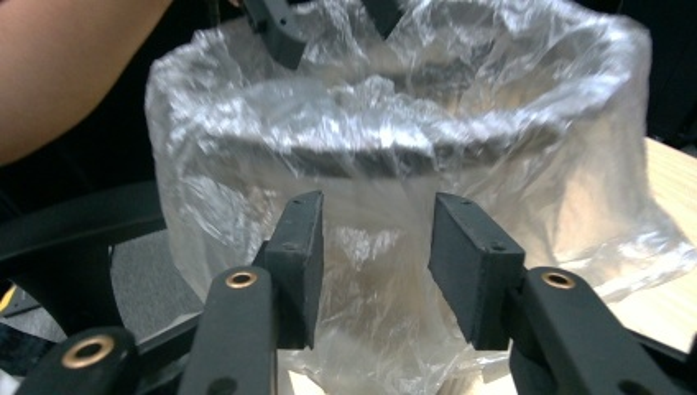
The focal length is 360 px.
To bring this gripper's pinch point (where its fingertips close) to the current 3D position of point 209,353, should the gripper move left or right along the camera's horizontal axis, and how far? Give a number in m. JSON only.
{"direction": "left", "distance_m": 0.028}

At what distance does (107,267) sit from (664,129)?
6.492 feet

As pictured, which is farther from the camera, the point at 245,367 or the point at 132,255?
the point at 132,255

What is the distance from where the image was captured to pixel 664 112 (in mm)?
1461

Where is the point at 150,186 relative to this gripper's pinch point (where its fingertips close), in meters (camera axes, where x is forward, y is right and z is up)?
(0.332, -0.255, 0.019)

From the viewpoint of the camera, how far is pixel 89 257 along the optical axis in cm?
40.8

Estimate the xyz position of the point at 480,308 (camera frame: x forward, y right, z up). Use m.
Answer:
(0.075, 0.028, -0.023)

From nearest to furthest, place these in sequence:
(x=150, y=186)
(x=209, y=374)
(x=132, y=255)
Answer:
(x=209, y=374) → (x=150, y=186) → (x=132, y=255)

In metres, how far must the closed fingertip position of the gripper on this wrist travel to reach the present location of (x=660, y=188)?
0.522

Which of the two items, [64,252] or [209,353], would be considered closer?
[209,353]

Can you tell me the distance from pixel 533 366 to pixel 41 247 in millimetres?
466

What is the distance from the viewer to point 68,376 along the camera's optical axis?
0.048m

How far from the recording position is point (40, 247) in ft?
1.211

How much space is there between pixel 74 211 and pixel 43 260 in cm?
6.0

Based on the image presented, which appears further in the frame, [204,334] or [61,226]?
[61,226]

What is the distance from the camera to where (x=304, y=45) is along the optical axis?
14.9 cm

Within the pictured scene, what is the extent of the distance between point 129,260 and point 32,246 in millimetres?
1094

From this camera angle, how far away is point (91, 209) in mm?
409

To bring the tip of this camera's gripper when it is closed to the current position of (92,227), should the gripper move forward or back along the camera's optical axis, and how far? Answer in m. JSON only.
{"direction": "forward", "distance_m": 0.275}

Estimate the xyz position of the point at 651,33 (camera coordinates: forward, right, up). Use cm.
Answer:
(135.3, 115.7, 62.1)

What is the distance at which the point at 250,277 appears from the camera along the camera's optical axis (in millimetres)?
67

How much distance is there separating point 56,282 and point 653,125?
2021 mm

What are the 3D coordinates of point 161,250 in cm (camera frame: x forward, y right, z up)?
(135.4, -70.7, -20.5)

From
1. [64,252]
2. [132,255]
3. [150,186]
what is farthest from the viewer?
[132,255]

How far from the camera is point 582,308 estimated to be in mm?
62

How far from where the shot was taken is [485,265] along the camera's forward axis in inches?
2.80
